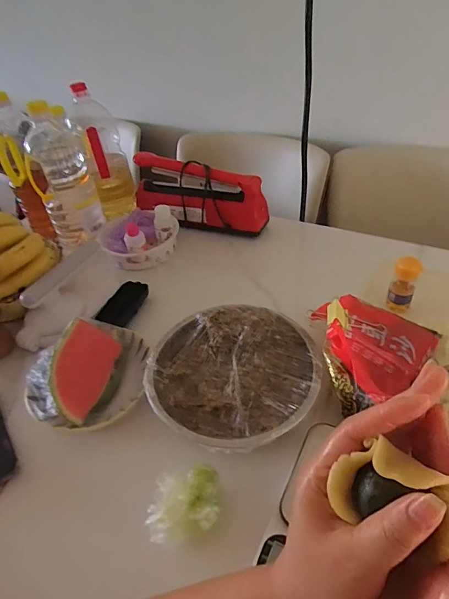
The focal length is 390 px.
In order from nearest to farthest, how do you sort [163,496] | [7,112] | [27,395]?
[163,496] < [27,395] < [7,112]

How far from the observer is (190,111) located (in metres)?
1.150

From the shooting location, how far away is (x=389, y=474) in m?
0.202

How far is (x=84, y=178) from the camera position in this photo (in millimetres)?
735

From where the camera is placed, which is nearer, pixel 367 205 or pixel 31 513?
pixel 31 513

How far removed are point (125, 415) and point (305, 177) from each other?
57.8 cm

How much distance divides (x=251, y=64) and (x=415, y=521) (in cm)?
120.6

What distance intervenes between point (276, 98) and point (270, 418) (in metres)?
1.026

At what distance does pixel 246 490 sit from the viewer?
0.455m

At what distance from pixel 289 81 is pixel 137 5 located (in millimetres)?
443

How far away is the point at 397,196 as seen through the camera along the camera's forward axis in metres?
0.892

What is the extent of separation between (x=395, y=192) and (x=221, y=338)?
2.014ft

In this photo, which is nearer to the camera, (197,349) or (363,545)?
(363,545)

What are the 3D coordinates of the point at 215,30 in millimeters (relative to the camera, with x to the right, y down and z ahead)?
(-23, -720, 1054)

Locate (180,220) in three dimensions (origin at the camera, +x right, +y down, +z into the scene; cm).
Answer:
(-9.1, -16.5, 82.1)

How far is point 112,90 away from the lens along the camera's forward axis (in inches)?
45.59

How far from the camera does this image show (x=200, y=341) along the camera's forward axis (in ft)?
1.730

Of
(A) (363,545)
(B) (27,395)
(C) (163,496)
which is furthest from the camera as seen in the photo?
(B) (27,395)

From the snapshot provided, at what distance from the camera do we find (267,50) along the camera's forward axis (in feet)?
3.570

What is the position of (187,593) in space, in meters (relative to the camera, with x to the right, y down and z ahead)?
(-0.027, 0.211, 0.282)

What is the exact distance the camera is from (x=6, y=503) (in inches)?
18.57

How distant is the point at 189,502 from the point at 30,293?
40.3cm

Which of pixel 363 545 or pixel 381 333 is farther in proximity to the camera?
pixel 381 333
